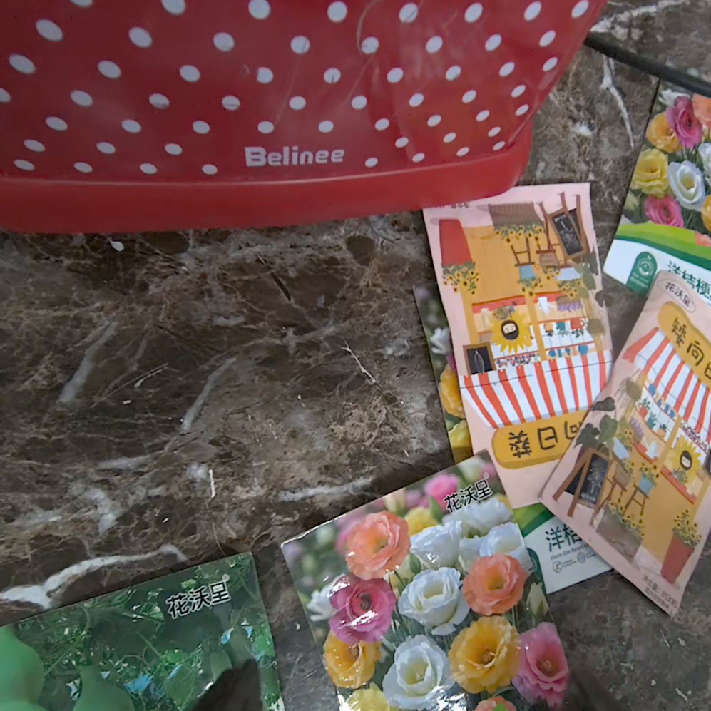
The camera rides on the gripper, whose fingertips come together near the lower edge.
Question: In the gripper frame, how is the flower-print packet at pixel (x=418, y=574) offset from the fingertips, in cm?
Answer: 0.6 centimeters right / 8.3 centimeters down / 11.9 centimeters forward

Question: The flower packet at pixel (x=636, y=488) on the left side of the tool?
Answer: no

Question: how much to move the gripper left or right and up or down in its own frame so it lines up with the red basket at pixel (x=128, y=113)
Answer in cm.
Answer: 9.9 centimeters left / 10.3 centimeters up

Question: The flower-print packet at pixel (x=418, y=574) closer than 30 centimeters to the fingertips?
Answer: yes

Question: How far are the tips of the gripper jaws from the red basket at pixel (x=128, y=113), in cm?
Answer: 19.7 centimeters

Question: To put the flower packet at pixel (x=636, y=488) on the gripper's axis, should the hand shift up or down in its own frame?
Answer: down

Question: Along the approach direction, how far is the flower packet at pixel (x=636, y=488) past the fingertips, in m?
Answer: 0.176 meters

